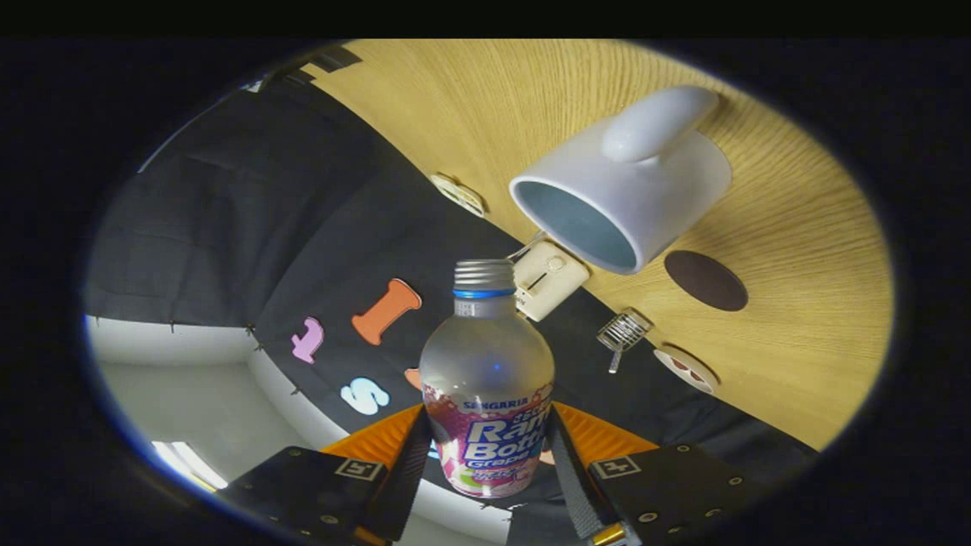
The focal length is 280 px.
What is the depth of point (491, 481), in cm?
11.5
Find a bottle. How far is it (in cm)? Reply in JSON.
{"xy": [486, 357], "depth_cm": 10.4}
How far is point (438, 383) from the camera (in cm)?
10.7
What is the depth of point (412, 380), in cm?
90.5
